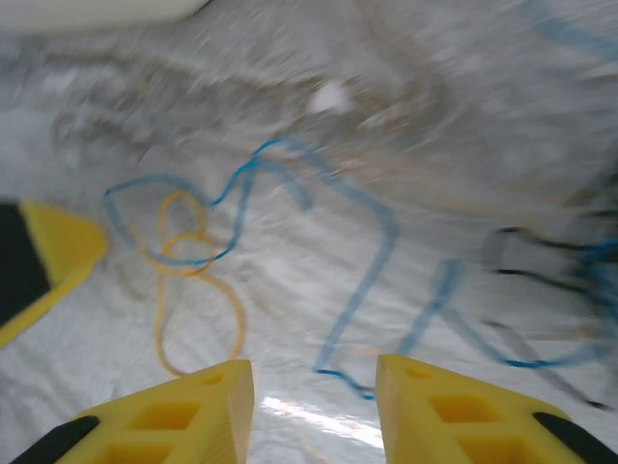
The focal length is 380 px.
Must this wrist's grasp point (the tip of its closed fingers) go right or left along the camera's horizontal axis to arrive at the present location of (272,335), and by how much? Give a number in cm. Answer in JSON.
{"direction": "left", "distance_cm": 2.1}

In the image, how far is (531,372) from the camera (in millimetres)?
149

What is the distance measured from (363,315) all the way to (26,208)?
147 mm

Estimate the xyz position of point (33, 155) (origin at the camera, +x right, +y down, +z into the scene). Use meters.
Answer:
(-0.216, -0.060, 0.291)

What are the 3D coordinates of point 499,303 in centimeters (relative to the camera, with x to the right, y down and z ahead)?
(7.9, 2.9, 15.6)

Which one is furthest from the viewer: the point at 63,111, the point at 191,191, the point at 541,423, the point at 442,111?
the point at 63,111

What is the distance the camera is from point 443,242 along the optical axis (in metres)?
0.167

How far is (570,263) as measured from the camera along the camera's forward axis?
147 mm

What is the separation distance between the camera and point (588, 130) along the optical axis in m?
0.148

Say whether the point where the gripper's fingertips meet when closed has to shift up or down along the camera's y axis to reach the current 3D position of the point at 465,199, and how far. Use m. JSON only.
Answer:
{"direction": "up", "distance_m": 0.050}

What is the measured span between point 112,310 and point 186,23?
0.625 feet

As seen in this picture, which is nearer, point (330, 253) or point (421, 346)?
point (421, 346)

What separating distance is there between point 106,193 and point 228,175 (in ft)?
0.327

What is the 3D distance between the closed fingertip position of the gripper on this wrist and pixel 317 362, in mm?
97

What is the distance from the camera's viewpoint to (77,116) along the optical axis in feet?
0.896

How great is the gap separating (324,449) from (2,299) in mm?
149

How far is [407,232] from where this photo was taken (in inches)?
6.82

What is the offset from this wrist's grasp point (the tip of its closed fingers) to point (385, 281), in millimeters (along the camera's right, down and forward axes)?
(34, -13, 82)

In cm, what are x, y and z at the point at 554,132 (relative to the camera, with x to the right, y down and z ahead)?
(10.0, -4.1, 15.3)

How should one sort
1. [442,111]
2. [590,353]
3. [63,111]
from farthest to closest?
[63,111], [442,111], [590,353]

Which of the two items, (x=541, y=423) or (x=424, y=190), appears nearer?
(x=541, y=423)

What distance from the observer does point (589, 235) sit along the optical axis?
0.475 feet

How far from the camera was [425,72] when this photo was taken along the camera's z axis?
0.175 metres

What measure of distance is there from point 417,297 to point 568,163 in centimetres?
8.1

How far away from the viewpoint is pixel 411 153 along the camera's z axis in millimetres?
175

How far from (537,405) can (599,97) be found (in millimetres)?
139

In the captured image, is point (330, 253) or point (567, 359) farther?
point (330, 253)
